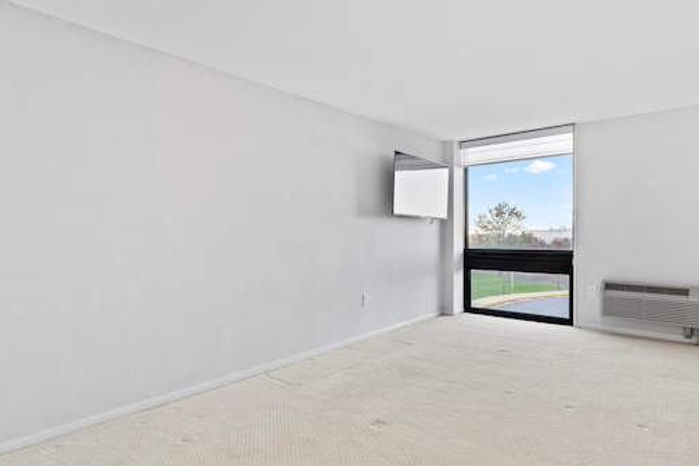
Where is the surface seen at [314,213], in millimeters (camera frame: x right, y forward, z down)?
(-297, 3891, -171)

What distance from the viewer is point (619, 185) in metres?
4.52

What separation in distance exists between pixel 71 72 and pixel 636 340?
5.08 metres

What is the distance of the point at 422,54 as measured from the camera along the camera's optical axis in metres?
2.92

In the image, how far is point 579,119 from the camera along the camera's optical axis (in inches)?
180

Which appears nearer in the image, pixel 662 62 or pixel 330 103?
pixel 662 62

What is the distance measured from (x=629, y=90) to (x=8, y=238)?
14.6 feet

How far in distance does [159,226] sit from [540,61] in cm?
279

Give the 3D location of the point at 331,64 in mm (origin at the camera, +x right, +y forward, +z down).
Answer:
(-120, 3090, -1185)

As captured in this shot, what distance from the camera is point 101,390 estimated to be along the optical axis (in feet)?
8.56

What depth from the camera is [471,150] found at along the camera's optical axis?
5657 millimetres

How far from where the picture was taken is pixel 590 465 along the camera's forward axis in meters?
1.99

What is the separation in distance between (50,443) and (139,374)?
1.74 ft

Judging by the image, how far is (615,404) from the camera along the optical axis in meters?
2.69

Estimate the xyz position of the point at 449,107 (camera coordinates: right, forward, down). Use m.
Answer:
(0.95, 4.13, -1.20)

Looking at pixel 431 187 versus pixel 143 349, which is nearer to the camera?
pixel 143 349

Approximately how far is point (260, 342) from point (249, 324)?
7.2 inches

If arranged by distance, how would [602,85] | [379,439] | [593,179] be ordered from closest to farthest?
[379,439] → [602,85] → [593,179]

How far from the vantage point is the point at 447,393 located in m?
2.94

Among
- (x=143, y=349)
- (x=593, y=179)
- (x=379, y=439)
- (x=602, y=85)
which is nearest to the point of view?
(x=379, y=439)

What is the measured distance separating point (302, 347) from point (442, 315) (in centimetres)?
241

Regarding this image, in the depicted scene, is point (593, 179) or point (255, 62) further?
point (593, 179)

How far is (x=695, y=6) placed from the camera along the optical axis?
7.40ft
